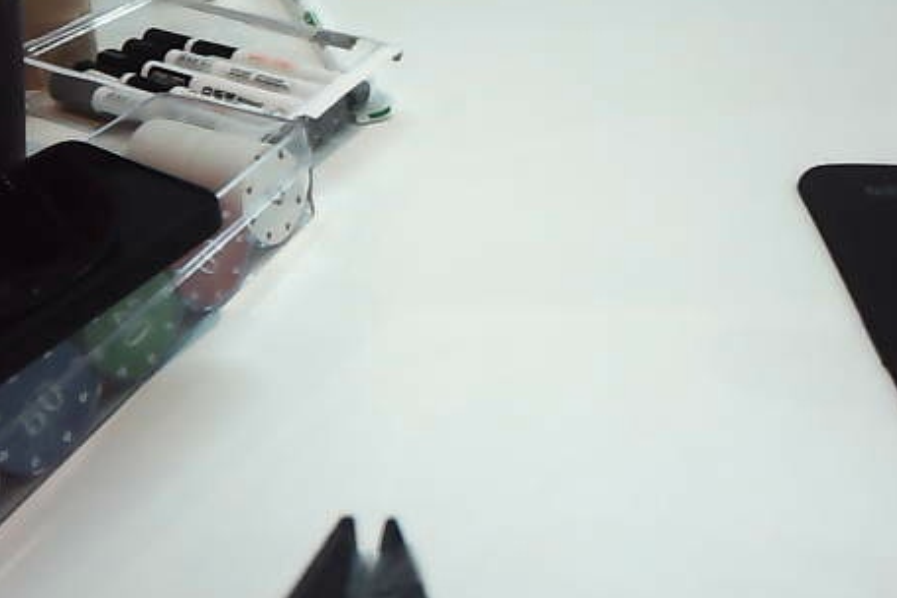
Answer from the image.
How far apart sideways are the gripper tips and the marker tray at x=209, y=77, and in what direction?
Answer: Left by 11.0 cm
How far away along the pointing direction is the marker tray at x=209, y=77 from the gripper fingertips?
Answer: 33.6 cm
